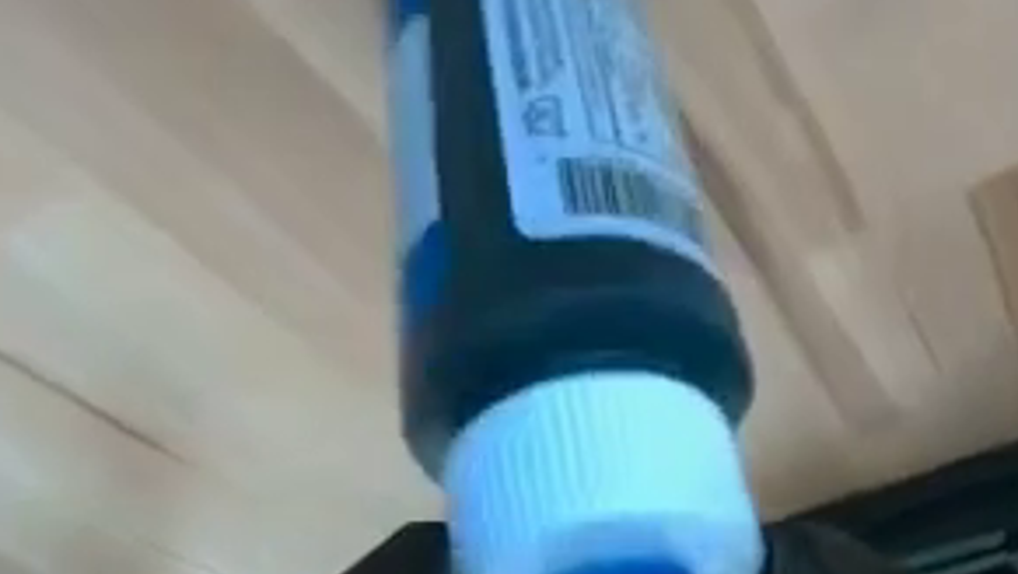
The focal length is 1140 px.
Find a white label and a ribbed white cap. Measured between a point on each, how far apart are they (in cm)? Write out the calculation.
White label: at (599, 180), depth ≈ 11.3 cm
Ribbed white cap: at (592, 477), depth ≈ 9.6 cm
Difference in the image plane ≈ 2.8 cm
Depth difference = 11.3 - 9.6 = 1.7 cm
Straight-line distance = √(difference in the image plane² + depth difference²) = √(2.8² + 1.7²) = 3.3 cm
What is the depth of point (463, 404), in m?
0.105
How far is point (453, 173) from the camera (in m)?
0.117
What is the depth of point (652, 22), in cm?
16.7
